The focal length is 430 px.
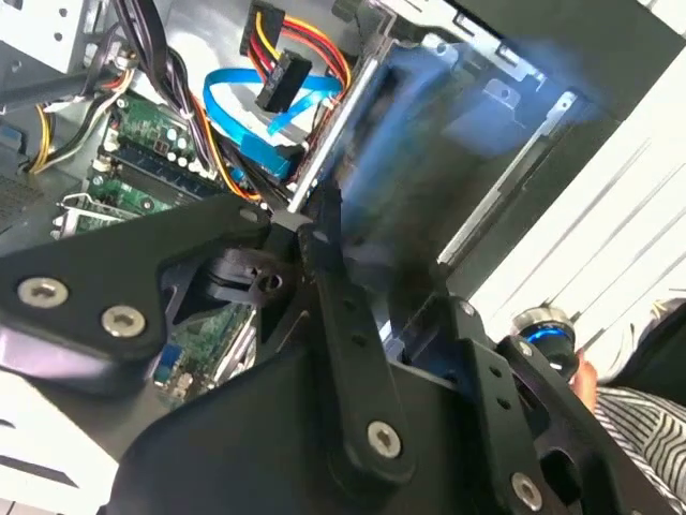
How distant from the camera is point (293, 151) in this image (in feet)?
0.562

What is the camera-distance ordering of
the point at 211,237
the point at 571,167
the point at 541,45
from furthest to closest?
the point at 571,167
the point at 541,45
the point at 211,237

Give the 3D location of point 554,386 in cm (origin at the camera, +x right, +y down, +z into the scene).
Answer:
(5.2, 3.2, 10.3)

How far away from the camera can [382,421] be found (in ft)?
0.216

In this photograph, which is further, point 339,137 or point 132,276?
point 339,137

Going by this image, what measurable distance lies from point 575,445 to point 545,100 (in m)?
0.147

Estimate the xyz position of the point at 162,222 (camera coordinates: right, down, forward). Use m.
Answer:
(-0.038, -0.007, 0.091)

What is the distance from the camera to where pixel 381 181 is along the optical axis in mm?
207

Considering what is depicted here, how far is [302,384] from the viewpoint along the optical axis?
0.245 feet

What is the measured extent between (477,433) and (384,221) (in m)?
0.149

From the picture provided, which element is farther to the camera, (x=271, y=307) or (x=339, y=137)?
(x=339, y=137)

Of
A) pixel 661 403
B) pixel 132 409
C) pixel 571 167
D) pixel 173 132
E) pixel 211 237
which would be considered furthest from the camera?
pixel 661 403

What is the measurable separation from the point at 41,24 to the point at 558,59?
211 mm

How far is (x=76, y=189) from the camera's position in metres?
0.361

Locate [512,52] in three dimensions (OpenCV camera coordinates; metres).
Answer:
(0.070, -0.083, 0.172)

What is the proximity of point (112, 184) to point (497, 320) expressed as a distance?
0.396 metres

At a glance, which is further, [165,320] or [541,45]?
[541,45]

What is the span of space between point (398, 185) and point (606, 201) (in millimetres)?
280

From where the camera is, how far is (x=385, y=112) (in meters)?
0.196

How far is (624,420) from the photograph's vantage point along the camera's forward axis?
0.700 meters

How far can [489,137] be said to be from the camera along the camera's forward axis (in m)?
0.196

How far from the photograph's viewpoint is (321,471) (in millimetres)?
62

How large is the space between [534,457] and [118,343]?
71 millimetres
